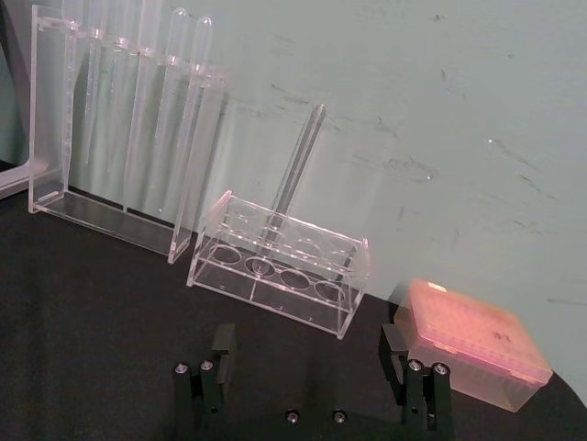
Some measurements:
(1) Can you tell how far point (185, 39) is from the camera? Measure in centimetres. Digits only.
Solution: 30.1
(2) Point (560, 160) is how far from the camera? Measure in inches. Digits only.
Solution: 13.2
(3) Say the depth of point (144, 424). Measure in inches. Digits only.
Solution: 8.6
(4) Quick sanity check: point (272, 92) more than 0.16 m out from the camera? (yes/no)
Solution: Yes
